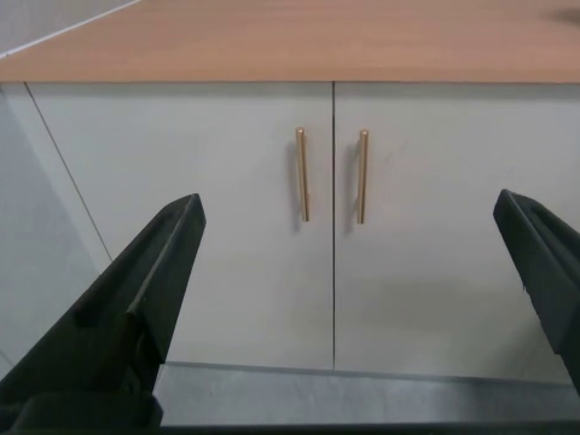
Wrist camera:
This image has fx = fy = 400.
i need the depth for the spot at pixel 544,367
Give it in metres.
0.770 metres
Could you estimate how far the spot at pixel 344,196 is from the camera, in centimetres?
57.0 centimetres
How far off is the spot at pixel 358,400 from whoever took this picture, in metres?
0.902 metres
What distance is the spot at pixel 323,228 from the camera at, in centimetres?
61.2 centimetres
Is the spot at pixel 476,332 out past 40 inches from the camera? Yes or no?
no
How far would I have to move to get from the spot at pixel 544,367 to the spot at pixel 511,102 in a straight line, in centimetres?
61.6 centimetres
